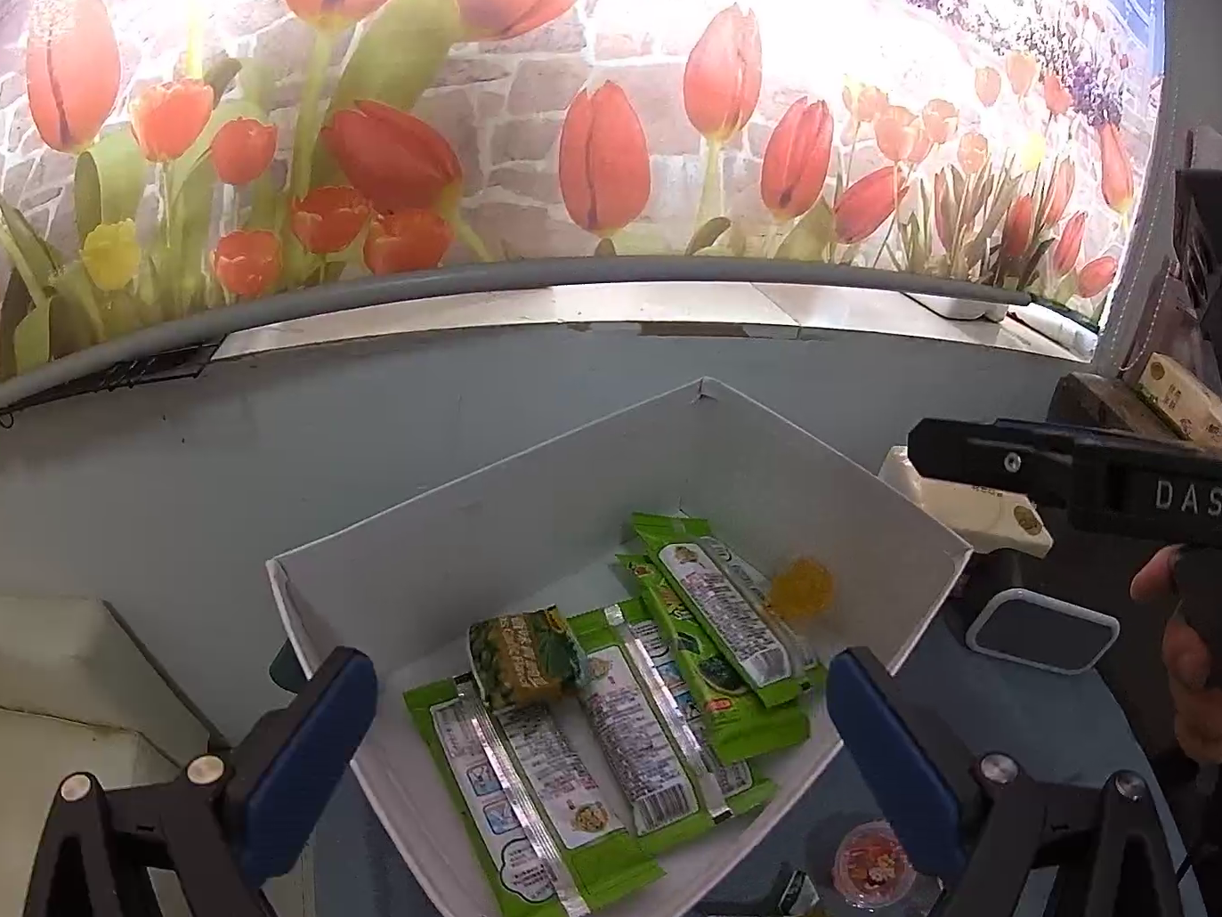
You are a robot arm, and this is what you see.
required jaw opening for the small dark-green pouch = 5.7 centimeters
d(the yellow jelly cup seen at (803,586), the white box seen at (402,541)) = 24.5 centimeters
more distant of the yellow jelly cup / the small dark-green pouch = the yellow jelly cup
